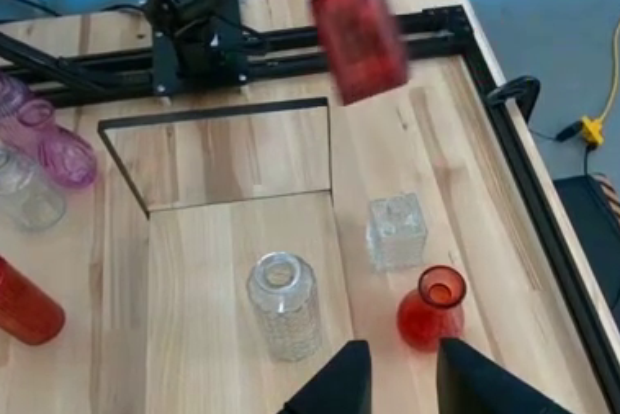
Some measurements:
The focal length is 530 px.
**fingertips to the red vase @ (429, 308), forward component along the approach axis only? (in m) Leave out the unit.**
0.339

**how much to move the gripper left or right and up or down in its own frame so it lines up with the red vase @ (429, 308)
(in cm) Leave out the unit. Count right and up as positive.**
(+5.7, -14.4)

